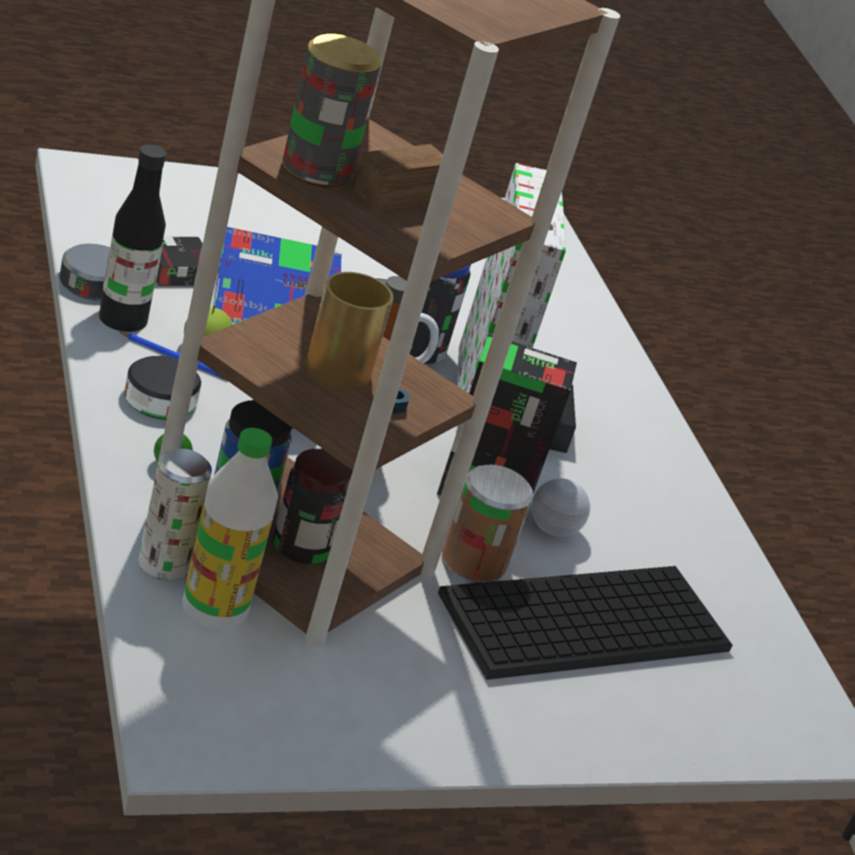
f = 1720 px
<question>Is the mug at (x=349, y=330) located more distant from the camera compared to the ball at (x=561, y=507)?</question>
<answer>no</answer>
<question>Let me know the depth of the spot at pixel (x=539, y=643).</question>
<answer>Somewhere near 1.77 m.</answer>
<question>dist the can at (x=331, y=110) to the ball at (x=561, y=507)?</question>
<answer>Roughly 0.60 m in a straight line.</answer>
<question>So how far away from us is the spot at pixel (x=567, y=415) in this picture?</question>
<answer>I'd estimate 2.09 m.</answer>
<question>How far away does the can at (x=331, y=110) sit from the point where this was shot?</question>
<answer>Looks like 1.51 m.</answer>
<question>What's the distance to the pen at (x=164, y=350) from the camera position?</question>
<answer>It's about 2.05 m away.</answer>
